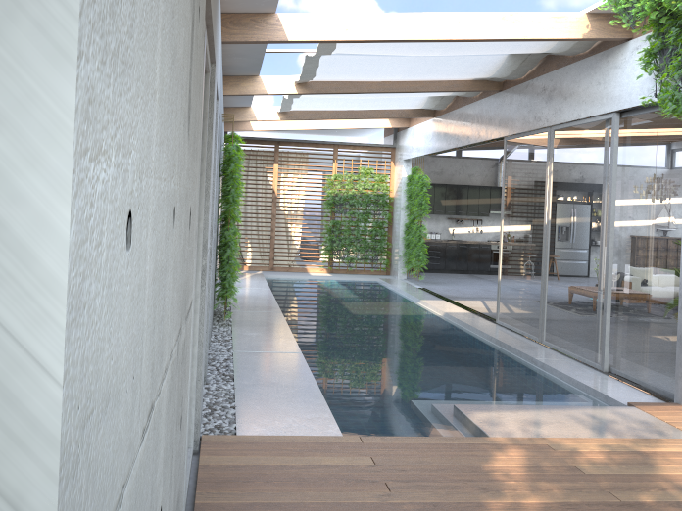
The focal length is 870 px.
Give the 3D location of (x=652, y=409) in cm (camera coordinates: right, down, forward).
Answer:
(261, 129, 736)

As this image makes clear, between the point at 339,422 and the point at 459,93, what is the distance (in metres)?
8.39

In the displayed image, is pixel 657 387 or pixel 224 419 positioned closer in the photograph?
pixel 224 419

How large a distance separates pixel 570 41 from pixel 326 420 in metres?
5.32

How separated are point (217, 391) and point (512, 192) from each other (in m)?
6.27

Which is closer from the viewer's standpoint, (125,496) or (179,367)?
(125,496)

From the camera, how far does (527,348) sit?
1059cm

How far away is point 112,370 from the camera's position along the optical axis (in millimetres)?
889

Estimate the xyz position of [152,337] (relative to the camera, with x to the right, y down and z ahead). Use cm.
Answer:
(-30, 13, 139)

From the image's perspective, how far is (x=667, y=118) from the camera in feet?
26.5

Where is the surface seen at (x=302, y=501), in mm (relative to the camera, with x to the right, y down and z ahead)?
(-207, 1318, 4742)

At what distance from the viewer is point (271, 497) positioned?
478 cm

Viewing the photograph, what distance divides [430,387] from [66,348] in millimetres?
7869

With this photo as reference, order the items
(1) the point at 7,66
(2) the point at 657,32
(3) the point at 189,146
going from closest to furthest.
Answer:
(1) the point at 7,66
(3) the point at 189,146
(2) the point at 657,32

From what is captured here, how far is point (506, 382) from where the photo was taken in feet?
28.6

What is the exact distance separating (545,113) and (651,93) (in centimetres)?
280

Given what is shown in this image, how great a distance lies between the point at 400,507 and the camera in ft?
15.5

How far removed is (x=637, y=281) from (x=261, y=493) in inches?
204

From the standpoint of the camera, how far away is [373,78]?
466 inches

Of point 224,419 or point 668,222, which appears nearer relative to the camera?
point 224,419

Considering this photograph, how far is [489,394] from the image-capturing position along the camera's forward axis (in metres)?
8.13

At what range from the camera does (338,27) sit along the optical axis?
8253mm

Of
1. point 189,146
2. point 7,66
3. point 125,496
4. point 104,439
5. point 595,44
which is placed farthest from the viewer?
point 595,44
